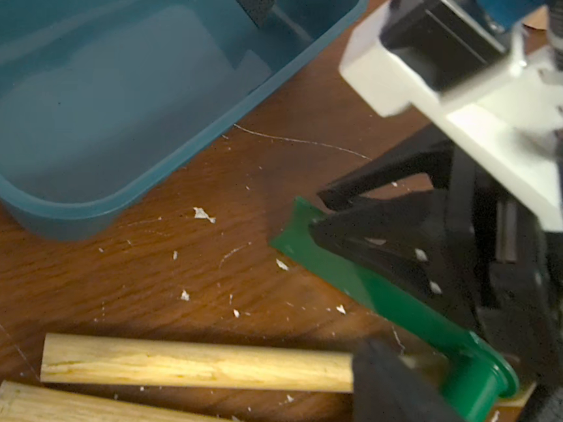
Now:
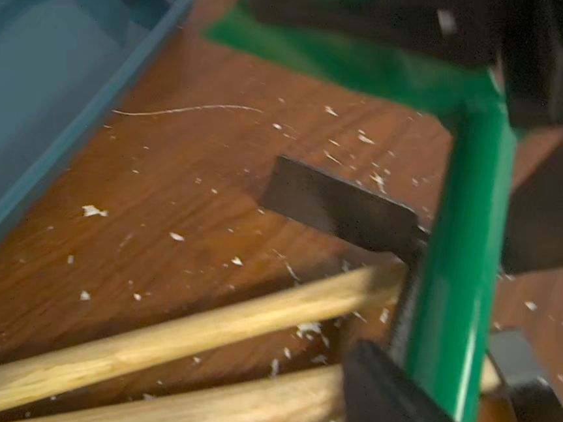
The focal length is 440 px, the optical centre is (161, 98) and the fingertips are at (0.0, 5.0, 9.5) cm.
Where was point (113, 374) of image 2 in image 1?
[209, 384]
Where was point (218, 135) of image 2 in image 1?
[332, 175]
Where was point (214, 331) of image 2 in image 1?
[319, 372]
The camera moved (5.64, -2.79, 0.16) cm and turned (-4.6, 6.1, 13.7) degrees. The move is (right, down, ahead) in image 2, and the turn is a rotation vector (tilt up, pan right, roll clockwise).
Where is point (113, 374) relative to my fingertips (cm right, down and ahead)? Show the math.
Same point in image 1: (209, 384)
Lens distortion: small
Corrected for the turn = (209, 384) rotated by (4.6, -6.1, -13.7) degrees = (220, 320)
Parallax in x = 220 - 113 = 107 px
Pixels from centre = 220 - 161 = 59 px
Depth = (focal length · move right - pixels from centre · move ahead) / parallax = (440 · 5.64 - 59 · 0.16) / 107 = (2481.6 - 9.44) / 107 = 2472.16 / 107 = 23.1 cm
Right of the camera ≈ -2.5 cm
Down from the camera ≈ 13.4 cm
Offset = (right, down, depth) - fingertips = (-2.5, 13.4, 23.1) - (0.0, 5.0, 9.5) = (-2.5, 8.4, 13.6) cm
If I closed now, would that point be between the fingertips? no
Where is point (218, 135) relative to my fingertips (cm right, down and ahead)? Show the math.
Same point in image 1: (332, 175)
Lens distortion: small
Corrected for the turn = (332, 175) rotated by (4.6, -6.1, -13.7) degrees = (288, 102)
Parallax in x = 288 - 218 = 70 px
Pixels from centre = 288 - 161 = 127 px
Depth = (focal length · move right - pixels from centre · move ahead) / parallax = (440 · 5.64 - 127 · 0.16) / 70 = (2481.6 - 20.32) / 70 = 2461.28 / 70 = 35.2 cm
Right of the camera ≈ 4.6 cm
Down from the camera ≈ 2.7 cm
Offset = (right, down, depth) - fingertips = (4.6, 2.7, 35.2) - (0.0, 5.0, 9.5) = (4.6, -2.3, 25.7) cm
If I closed now, would that point be between the fingertips? no
